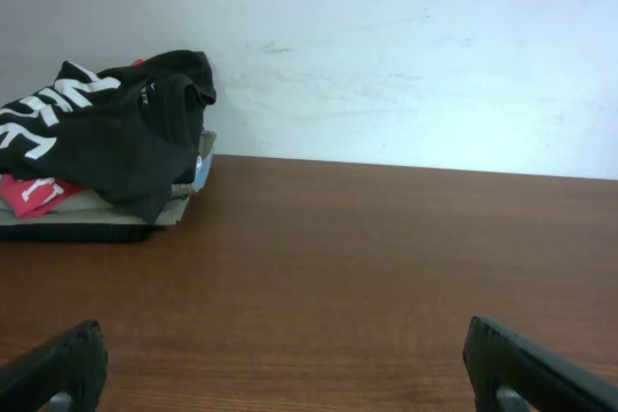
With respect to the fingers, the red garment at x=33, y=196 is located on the left.
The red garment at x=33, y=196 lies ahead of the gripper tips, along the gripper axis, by 10.7 inches.
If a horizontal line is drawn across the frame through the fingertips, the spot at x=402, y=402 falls below it.
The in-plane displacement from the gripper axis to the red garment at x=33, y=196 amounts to 10.3 inches left and 3.3 inches down.
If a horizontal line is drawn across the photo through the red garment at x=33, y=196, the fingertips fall below it.
